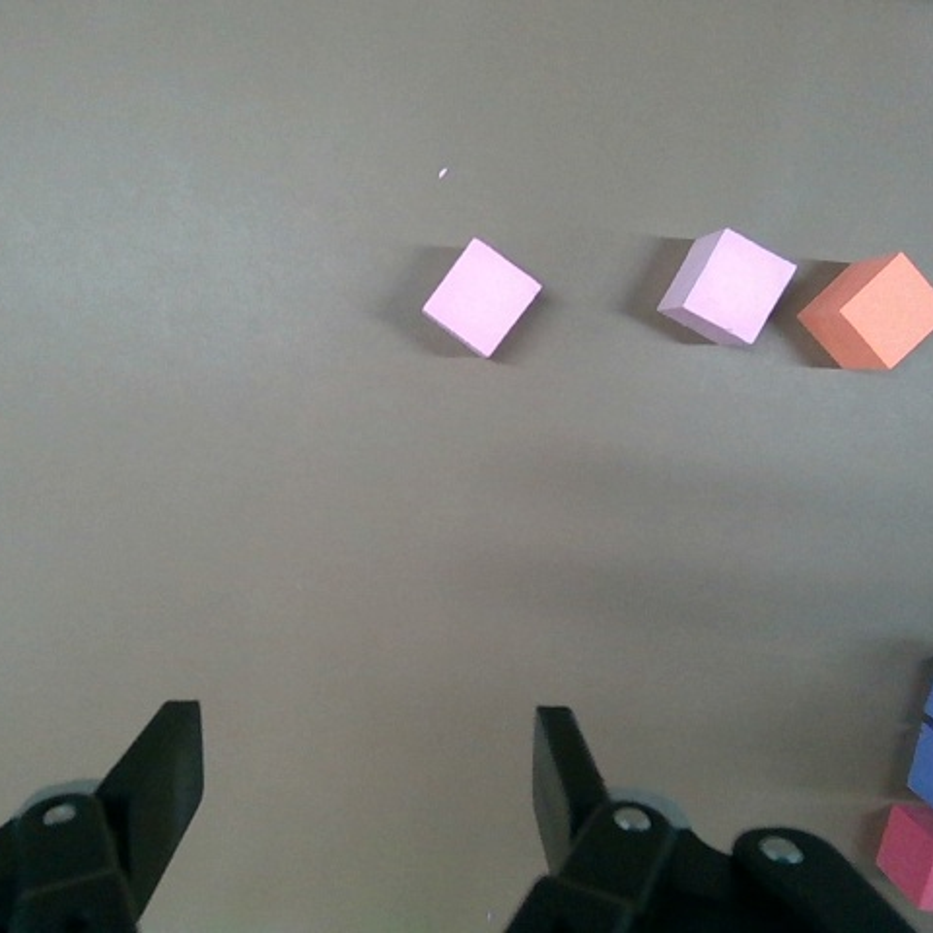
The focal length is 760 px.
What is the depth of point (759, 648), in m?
0.646
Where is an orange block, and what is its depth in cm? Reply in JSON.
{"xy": [875, 311], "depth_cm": 54.2}
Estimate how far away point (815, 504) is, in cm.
62.8
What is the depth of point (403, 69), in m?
0.571
